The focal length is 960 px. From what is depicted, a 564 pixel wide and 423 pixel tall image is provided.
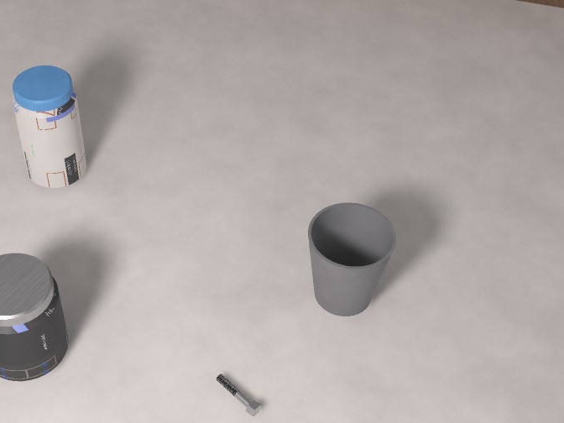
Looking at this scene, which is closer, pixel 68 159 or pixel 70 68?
pixel 68 159

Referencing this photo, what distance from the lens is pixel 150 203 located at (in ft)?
3.524

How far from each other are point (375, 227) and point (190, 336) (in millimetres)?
215

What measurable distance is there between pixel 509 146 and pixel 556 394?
1.136 feet

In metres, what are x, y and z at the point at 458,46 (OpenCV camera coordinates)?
(0.236, -0.221, 1.294)

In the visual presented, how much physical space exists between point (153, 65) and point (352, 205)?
40.8 centimetres

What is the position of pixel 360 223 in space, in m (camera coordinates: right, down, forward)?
(0.079, 0.012, 0.973)

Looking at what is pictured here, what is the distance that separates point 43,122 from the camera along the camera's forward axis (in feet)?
3.287

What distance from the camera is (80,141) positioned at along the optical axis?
1.058 meters

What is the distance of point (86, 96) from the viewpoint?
119.1 centimetres

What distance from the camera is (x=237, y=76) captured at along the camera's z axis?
1231 mm

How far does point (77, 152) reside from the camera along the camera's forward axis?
1060mm

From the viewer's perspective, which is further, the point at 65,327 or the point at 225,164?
the point at 225,164

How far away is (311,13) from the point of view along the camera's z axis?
1.331m

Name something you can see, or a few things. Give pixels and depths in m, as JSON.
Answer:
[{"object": "bolt", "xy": [239, 395], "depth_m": 0.900}, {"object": "cup", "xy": [352, 247], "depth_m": 0.994}, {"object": "jar", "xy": [49, 126], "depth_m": 1.008}]

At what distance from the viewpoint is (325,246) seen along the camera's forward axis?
984mm

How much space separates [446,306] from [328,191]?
0.648 ft

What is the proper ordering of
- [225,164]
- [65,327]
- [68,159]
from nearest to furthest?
[65,327] → [68,159] → [225,164]
